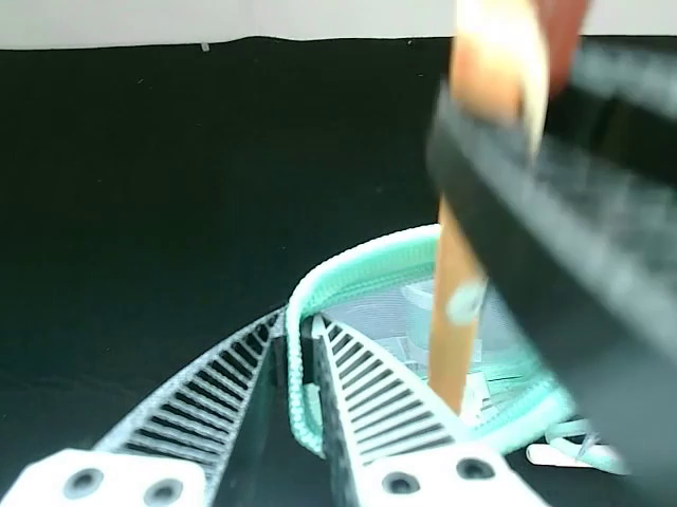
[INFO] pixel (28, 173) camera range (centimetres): 31.1
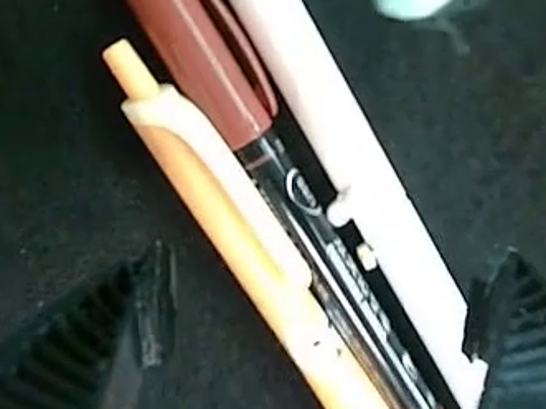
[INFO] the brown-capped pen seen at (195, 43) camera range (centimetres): 14.3
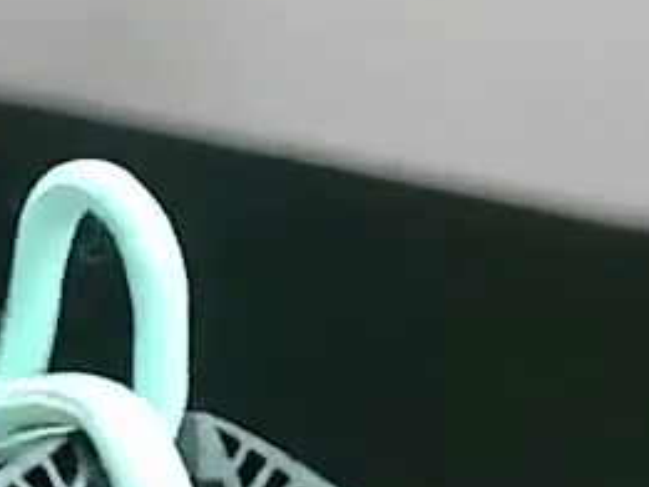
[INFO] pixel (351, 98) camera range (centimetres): 53.6
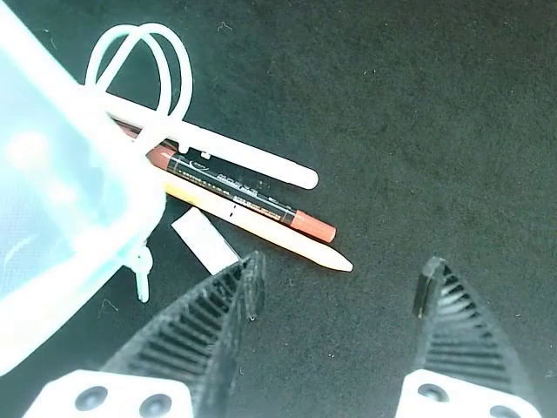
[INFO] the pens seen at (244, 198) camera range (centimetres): 22.3
